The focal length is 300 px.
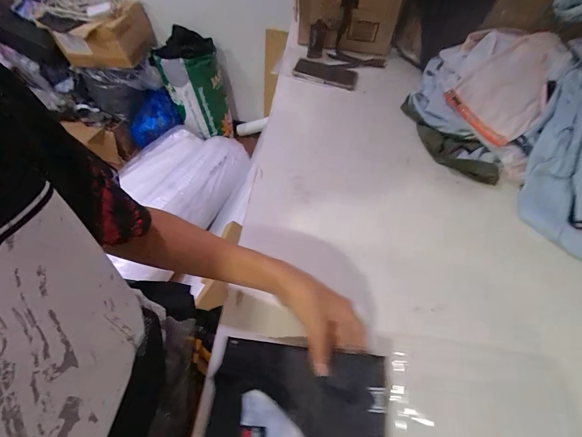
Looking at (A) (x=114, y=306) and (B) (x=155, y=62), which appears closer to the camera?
(A) (x=114, y=306)

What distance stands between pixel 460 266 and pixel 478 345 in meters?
0.121

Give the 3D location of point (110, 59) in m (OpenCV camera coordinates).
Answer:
(-0.809, -0.713, 1.332)

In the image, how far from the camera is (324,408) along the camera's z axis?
34.8 cm

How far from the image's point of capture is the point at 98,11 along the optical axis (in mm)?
1270

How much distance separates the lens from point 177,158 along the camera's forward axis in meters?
1.547

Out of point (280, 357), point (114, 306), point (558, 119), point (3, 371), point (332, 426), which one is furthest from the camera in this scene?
point (558, 119)

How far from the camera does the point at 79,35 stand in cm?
128.8

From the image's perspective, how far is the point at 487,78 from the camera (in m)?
0.620

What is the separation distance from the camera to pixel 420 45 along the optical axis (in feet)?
2.803

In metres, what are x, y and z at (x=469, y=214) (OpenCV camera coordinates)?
(0.332, -0.007, 0.553)

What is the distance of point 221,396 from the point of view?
35.7 cm

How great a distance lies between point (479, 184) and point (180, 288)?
633mm

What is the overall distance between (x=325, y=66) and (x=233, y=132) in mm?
1227

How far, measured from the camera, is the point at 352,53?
86.8cm

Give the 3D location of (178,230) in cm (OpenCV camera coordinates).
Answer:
(-14.0, 1.6, 36.9)

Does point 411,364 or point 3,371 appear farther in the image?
point 411,364

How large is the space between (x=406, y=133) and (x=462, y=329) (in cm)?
47.8

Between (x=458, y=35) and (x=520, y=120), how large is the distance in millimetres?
381

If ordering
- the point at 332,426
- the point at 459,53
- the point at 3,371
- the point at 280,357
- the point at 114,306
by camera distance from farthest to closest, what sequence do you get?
1. the point at 459,53
2. the point at 280,357
3. the point at 332,426
4. the point at 114,306
5. the point at 3,371

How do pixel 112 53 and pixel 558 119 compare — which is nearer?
pixel 558 119

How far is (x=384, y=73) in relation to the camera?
855mm

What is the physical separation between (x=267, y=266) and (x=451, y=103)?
579 mm
